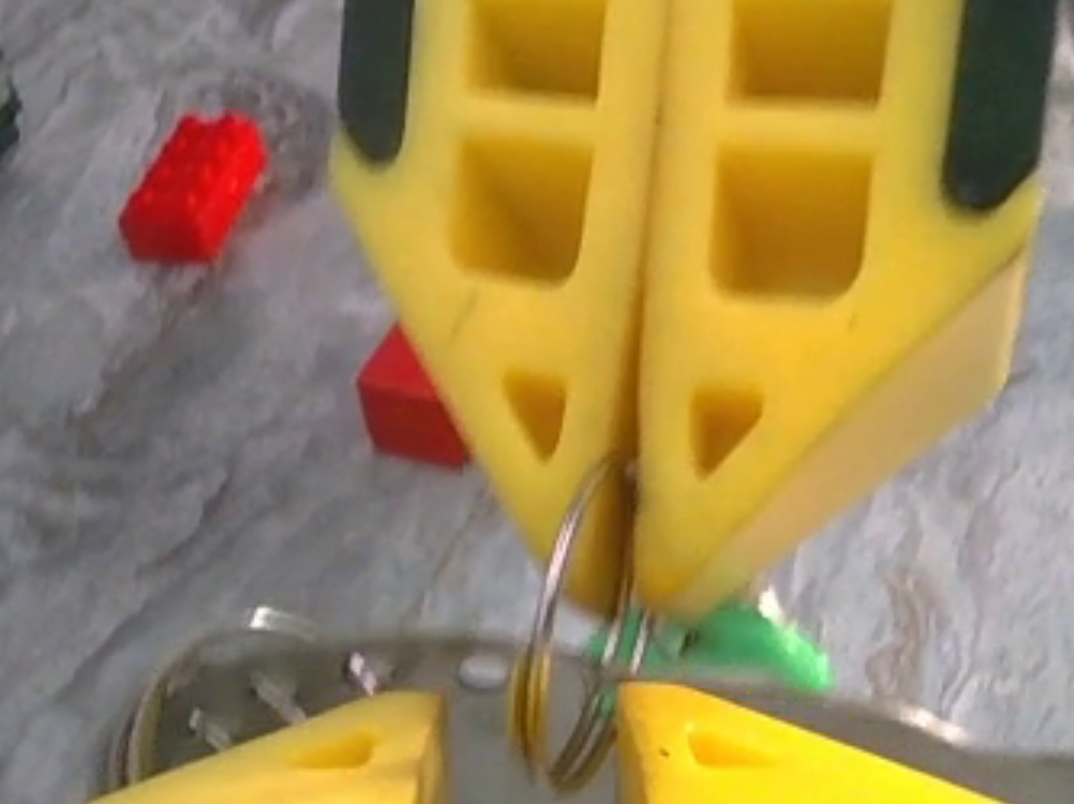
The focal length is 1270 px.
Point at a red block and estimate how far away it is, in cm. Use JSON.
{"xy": [178, 217], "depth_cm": 44.1}
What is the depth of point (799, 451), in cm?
8.3
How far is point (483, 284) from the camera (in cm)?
9.1
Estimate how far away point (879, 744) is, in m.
0.28
